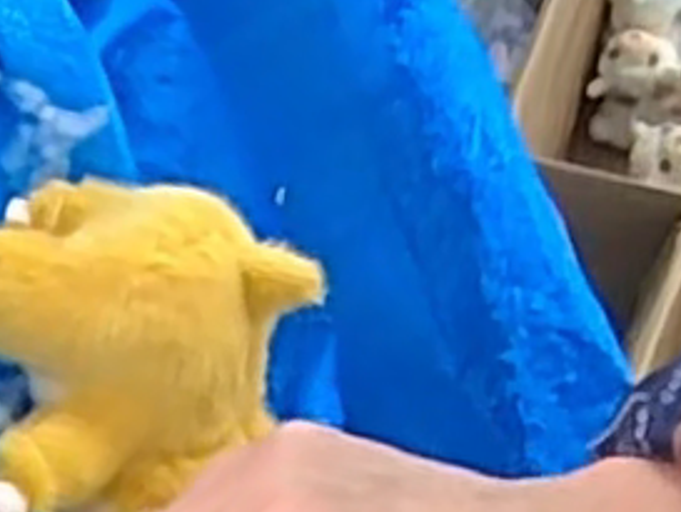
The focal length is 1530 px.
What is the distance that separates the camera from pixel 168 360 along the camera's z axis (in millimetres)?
390

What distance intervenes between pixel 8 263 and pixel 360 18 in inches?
6.42

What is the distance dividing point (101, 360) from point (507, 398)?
6.02 inches

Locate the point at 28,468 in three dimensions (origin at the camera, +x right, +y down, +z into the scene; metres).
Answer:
(-0.079, 0.053, 0.385)

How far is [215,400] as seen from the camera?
0.402m

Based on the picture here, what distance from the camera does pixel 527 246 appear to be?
0.494 m

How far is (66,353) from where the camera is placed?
1.267 ft

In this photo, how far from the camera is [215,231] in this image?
406 mm

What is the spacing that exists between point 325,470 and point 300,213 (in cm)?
29.2

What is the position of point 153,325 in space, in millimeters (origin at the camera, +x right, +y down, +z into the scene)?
(-47, 18, 386)

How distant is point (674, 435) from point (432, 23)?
0.211m

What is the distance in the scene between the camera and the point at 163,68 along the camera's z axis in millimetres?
507

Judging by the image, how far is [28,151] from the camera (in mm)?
454

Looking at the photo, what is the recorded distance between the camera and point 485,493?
311 mm

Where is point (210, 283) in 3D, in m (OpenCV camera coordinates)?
(-0.034, 0.007, 0.394)

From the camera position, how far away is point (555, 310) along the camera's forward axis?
492mm

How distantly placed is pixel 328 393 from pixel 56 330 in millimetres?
158
